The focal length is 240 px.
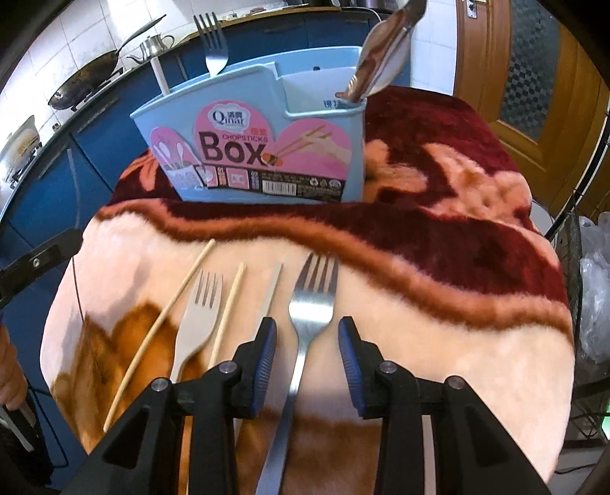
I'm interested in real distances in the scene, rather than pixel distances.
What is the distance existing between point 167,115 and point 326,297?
6.77 inches

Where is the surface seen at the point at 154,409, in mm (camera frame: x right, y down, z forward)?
(-48, 46, 52)

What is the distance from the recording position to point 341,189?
16.4cm

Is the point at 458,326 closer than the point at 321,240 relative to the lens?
Yes

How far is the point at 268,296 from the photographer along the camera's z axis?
0.139m

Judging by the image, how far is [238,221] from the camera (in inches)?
6.97

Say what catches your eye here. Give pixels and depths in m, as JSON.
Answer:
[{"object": "blanket", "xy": [438, 323], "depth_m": 0.113}]

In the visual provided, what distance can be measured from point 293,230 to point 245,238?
0.117ft

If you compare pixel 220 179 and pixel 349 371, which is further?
pixel 220 179

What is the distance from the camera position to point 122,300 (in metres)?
0.161

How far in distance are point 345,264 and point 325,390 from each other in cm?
7.5

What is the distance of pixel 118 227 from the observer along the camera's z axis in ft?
0.712

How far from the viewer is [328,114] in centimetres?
11.5

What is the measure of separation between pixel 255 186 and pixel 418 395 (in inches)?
6.71

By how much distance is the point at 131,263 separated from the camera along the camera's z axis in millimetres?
179

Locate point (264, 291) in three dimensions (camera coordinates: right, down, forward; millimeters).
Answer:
(-25, 17, 143)

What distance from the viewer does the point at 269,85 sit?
0.331 feet
